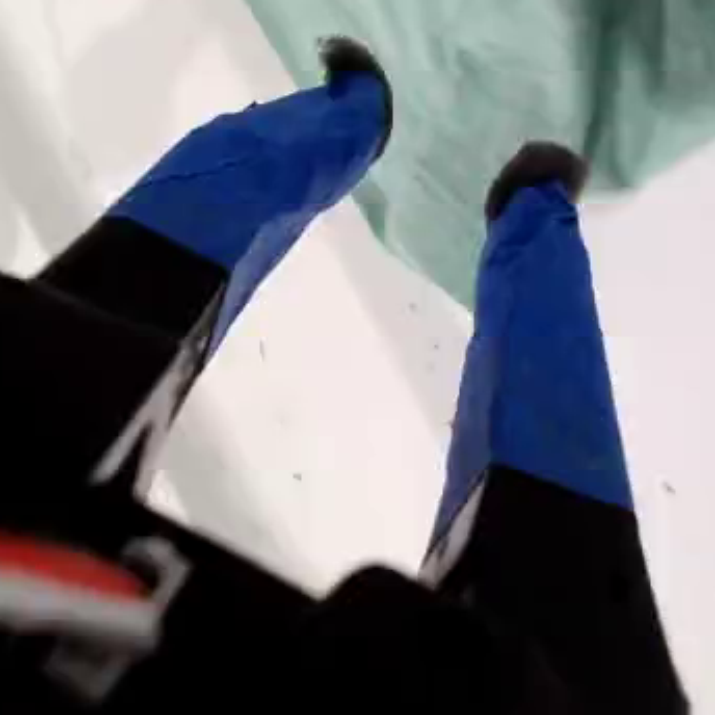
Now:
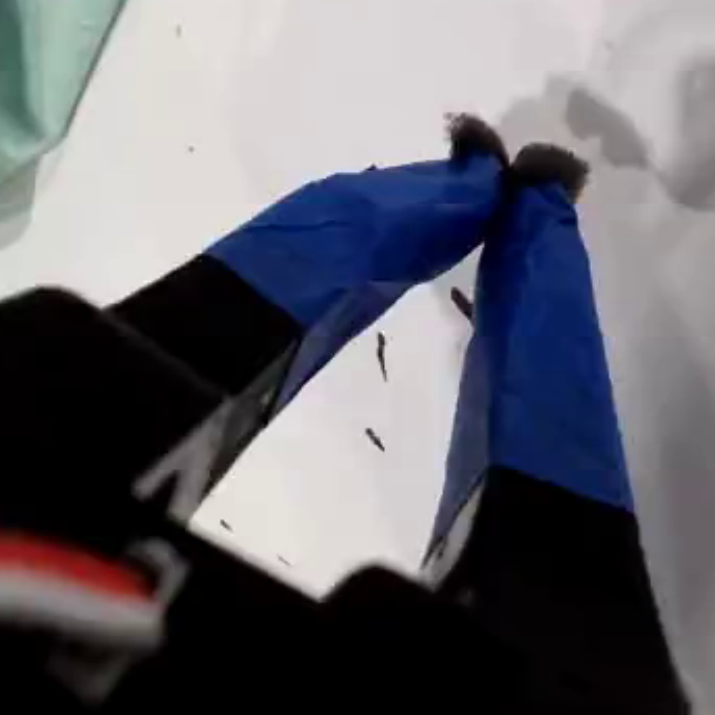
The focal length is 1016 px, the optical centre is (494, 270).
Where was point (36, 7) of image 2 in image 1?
[690, 64]
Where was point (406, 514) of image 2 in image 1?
out of view
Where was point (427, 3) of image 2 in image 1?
out of view
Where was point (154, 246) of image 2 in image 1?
out of view
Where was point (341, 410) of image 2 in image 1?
out of view
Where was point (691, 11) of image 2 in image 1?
out of view
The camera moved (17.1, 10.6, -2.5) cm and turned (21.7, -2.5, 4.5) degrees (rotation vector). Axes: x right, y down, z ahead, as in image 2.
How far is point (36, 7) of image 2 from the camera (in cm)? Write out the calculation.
Match in image 1: (690, 64)
Lens distortion: small
Without the rotation = (690, 64) rotated by (-21.7, 2.5, -4.5) degrees = (734, 436)
Shift in x = 734 - 36 = 698 px
Pixels from centre = 734 - 494 = 240 px
Depth = (focal length * move right - pixels from centre * move ahead) / shift = (1016 * 17.1 - 240 * (-2.5)) / 698 = (17373.6 - (-600)) / 698 = 17973.6 / 698 = 25.8 cm
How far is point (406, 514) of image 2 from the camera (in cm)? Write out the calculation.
Match in image 1: out of view, so can't triangulate
Estimated depth ~ 21.3 cm
